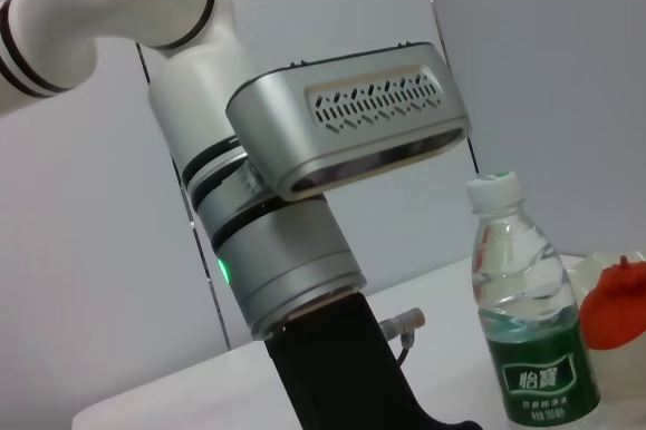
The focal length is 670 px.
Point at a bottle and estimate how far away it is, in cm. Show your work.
Position in the image: (524, 295)
Opposite edges: (479, 317), (574, 294)
Span in the image = √((574 - 479)² + (317 - 294)²) = 98 px
Actual span ≈ 5.9 cm
Distance = focal length · actual span / span in the image = 670 · 5.9 / 98 = 40.3 cm
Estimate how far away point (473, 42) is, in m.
0.900
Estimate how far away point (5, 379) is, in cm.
77.1
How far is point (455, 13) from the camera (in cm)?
91.8
